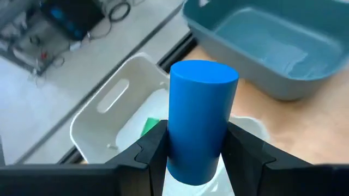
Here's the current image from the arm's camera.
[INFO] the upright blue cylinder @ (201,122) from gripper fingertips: 3.2 cm
